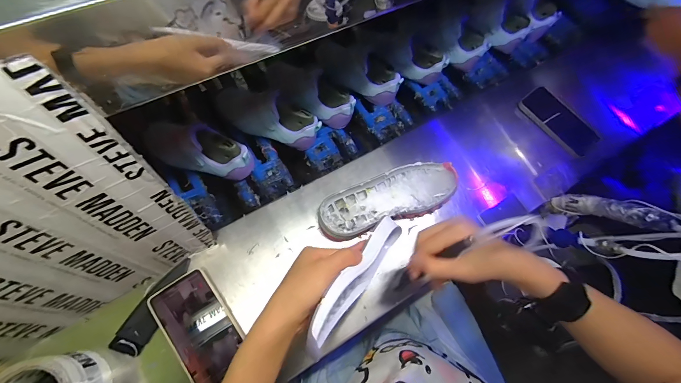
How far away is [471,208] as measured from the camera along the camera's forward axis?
527 millimetres

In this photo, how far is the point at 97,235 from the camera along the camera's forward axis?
31.4cm

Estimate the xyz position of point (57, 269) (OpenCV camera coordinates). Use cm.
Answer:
(-30.2, 8.3, 32.0)

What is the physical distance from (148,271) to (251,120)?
0.959 ft

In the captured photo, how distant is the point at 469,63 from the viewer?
2.165ft

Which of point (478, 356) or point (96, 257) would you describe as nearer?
point (96, 257)

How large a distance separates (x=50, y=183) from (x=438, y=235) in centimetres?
36.0

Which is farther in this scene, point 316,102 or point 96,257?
point 316,102

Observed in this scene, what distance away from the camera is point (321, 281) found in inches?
11.90

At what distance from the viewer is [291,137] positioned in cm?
54.7

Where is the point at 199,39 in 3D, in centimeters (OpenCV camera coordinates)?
(-19.6, -21.0, 41.5)

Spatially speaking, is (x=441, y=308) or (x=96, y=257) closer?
(x=96, y=257)

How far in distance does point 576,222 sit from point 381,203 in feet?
1.285

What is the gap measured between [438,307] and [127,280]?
0.519 m

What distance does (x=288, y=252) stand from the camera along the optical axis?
0.472 meters

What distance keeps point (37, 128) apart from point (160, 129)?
30.0 cm

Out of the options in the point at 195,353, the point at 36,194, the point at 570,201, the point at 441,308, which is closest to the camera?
the point at 36,194

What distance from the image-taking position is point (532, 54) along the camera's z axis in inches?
28.51

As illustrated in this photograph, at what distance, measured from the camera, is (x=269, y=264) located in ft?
1.517

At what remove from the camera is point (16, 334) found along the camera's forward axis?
1.180 ft

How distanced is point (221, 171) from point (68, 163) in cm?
26.7

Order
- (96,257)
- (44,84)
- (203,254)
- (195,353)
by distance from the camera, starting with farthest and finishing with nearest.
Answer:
1. (203,254)
2. (195,353)
3. (96,257)
4. (44,84)

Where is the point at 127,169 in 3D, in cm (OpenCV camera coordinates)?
(-19.4, -2.0, 27.3)
